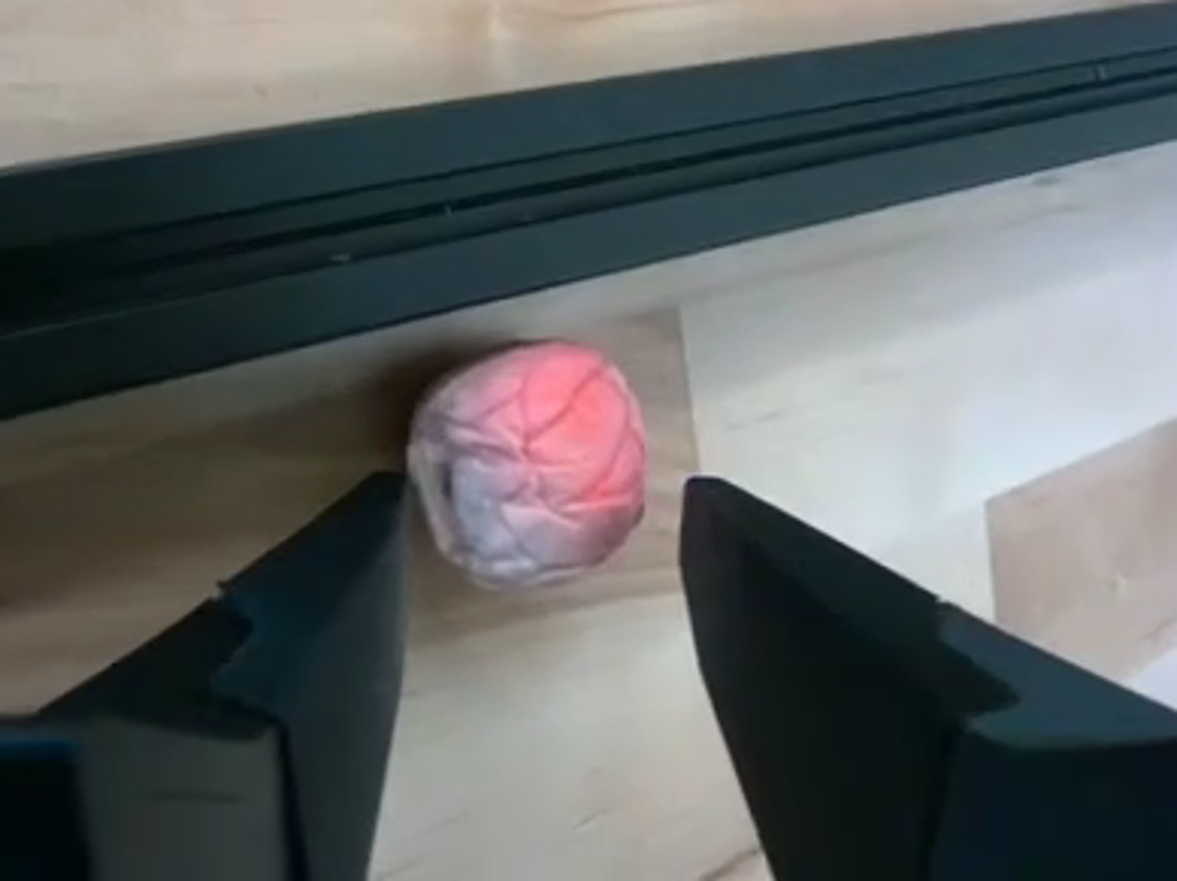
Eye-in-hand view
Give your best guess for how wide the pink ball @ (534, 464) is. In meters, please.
0.026 meters
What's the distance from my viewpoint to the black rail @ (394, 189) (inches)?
3.6 inches
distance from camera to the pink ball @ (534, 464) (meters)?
0.102 meters
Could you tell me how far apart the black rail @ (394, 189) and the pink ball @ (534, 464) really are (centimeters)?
3.2 centimeters
